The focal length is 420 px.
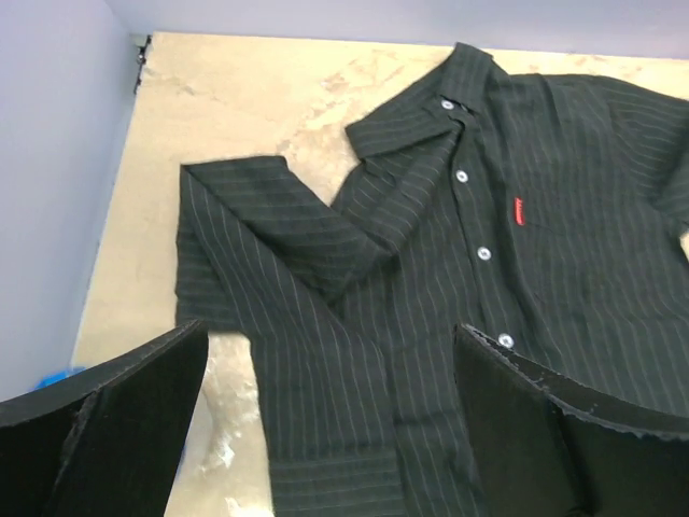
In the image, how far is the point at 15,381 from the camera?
364mm

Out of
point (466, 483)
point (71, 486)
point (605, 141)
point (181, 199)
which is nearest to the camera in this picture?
point (71, 486)

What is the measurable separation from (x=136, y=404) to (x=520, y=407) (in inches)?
3.41

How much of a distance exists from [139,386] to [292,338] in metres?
0.276

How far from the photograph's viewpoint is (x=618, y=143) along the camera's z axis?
434 mm

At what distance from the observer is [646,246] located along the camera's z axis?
411mm

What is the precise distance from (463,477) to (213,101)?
445mm

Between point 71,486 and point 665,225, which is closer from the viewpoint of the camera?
point 71,486

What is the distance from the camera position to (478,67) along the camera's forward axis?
0.430 m

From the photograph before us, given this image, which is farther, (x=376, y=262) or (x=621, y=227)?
(x=621, y=227)

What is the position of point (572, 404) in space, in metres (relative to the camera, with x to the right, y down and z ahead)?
(0.041, 0.027, 0.078)

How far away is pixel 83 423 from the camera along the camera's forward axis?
78 mm

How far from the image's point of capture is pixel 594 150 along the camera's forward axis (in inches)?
16.78

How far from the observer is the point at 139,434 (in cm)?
9.9

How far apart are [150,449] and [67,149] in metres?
0.413

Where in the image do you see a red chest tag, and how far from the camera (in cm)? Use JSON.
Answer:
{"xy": [519, 211], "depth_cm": 40.2}

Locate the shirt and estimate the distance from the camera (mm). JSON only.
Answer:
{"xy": [431, 248], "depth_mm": 405}

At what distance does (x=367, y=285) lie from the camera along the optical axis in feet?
1.299

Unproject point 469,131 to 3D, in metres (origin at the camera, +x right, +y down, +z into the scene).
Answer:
(0.120, -0.132, 0.425)
